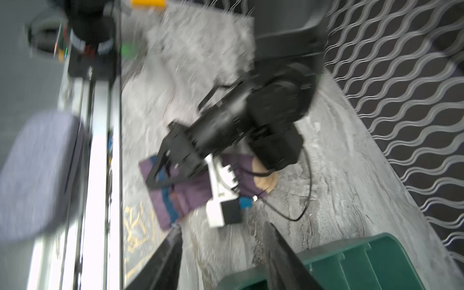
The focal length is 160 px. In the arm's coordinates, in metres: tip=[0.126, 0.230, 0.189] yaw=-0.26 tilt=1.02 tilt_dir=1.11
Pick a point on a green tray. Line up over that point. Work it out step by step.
Green tray: pixel (363, 263)
Going straight down, the gripper lands at: (183, 239)
Gap right in the image ≈ 0.271 m
Gap up in the image ≈ -0.032 m
Image right, in the arm's axes = (cos(yaw), sin(yaw)) = (cos(-0.26), sin(-0.26)) = (0.966, -0.257)
Image up, in the arm's axes = (-sin(yaw), cos(yaw)) = (0.257, 0.966)
Move = gap right × image right + gap up × image up = 0.271 × (0.966, -0.257) + (-0.032) × (0.257, 0.966) = (0.254, -0.101) m
Goal = tip + move = (0.126, 0.230) + (0.254, -0.101) = (0.380, 0.129) m
Distance to move = √(0.254² + (-0.101)²) = 0.273 m
Lined up before the move (within 0.02 m)? 0.273 ≥ 0.02, so no
